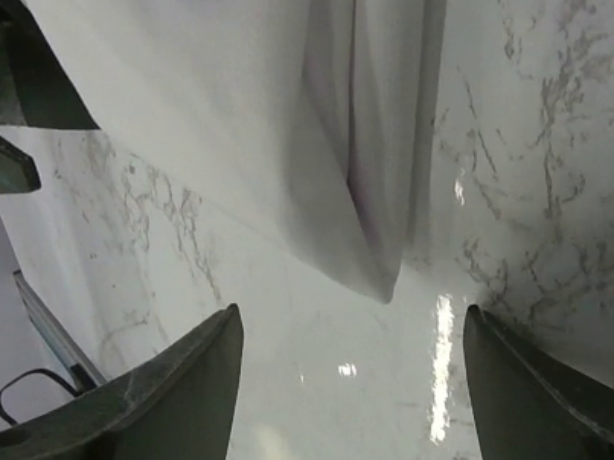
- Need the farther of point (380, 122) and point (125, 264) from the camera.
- Point (125, 264).
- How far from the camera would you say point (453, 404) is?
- Approx. 169mm.
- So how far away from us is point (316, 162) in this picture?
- Approx. 142mm.
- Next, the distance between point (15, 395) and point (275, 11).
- Approx. 916mm.
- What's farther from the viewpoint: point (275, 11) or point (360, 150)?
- Point (360, 150).
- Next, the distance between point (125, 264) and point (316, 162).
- Approx. 270mm.
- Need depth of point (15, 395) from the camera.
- Approx. 890mm.
